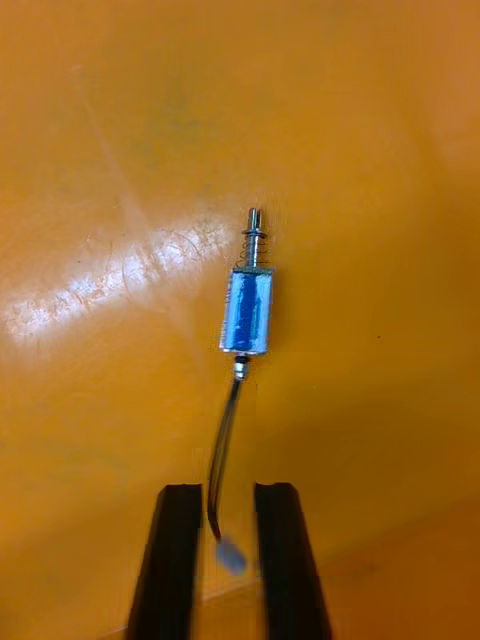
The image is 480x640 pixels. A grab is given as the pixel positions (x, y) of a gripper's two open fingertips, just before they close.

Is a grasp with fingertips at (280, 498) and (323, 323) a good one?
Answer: No

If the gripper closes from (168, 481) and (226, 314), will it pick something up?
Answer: No

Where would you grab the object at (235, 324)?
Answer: [[197, 302], [300, 315]]

